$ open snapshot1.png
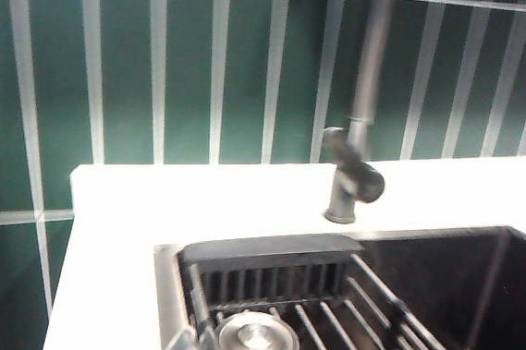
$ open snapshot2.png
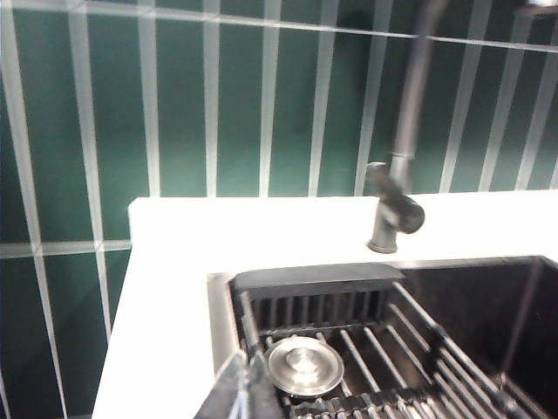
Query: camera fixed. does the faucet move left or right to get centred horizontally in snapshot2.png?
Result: left
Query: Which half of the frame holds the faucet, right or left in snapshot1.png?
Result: right
